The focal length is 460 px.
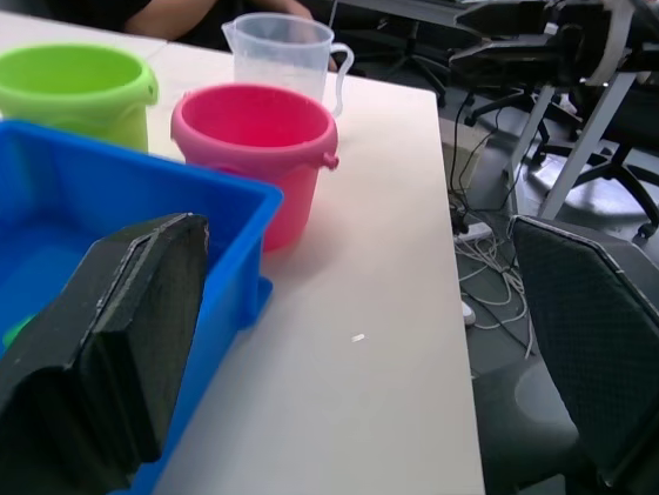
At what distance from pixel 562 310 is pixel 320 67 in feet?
1.276

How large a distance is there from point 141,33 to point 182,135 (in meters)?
0.702

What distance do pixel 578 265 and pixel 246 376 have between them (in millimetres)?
204

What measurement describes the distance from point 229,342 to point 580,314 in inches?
8.41

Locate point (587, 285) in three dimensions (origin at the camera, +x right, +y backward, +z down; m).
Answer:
(0.040, -0.071, 0.006)

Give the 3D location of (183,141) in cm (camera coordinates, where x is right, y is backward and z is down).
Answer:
(-8.8, -28.2, -6.4)

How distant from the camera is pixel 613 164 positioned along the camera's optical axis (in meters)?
1.818

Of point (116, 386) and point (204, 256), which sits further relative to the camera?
point (204, 256)

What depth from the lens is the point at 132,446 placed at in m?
0.065

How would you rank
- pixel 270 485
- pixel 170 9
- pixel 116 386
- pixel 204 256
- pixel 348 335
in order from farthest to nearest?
pixel 170 9
pixel 348 335
pixel 270 485
pixel 204 256
pixel 116 386

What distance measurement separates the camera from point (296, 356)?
0.264 m

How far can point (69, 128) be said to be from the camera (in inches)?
11.64

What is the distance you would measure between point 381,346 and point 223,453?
4.38 inches

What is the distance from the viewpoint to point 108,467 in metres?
0.063

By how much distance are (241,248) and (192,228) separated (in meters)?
0.130

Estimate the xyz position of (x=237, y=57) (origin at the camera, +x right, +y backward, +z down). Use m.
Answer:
(-0.087, -0.441, -0.180)

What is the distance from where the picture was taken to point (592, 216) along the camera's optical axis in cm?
177.3

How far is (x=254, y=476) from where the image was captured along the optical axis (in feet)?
0.670

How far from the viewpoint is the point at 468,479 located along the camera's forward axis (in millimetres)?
219

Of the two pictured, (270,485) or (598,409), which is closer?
(598,409)

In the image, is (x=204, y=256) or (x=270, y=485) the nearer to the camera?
(x=204, y=256)

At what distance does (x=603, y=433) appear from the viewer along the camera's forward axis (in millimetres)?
69

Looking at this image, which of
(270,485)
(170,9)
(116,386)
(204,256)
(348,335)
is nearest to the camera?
(116,386)
